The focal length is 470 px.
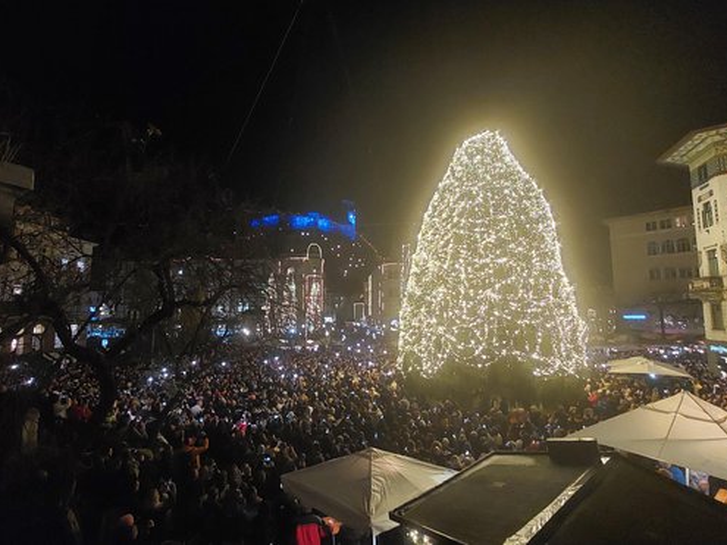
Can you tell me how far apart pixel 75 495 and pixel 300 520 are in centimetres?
425

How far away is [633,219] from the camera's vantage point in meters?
54.8

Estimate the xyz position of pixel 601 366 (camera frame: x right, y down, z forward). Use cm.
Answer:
(1331, 526, 2617)

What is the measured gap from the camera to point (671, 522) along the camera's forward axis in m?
2.06

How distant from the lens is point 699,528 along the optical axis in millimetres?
2011

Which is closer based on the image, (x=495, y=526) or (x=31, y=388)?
(x=495, y=526)

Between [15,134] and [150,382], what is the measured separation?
40.3 feet

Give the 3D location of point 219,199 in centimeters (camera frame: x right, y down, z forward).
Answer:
(-422, -215, 1375)

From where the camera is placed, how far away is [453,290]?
18978 millimetres

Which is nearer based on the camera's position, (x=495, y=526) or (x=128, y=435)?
(x=495, y=526)

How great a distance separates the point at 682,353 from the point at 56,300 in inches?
1565

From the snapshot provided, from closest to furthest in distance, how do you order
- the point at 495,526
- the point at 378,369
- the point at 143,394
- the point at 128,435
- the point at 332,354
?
the point at 495,526
the point at 128,435
the point at 143,394
the point at 378,369
the point at 332,354

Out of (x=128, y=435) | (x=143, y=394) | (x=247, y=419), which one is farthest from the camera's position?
(x=143, y=394)

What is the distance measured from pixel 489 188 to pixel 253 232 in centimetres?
1011

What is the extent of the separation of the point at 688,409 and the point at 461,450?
4.75m

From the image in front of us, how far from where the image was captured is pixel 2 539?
19.7 ft

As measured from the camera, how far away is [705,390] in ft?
59.2

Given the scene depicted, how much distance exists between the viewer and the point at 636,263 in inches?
2155

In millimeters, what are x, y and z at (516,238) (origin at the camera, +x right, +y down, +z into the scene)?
(6109, -1349, 18709)

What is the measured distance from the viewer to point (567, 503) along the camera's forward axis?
2149 millimetres

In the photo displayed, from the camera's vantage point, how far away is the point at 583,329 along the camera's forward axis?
1908 cm

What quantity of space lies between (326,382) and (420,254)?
21.9ft

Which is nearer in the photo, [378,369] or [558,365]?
[558,365]
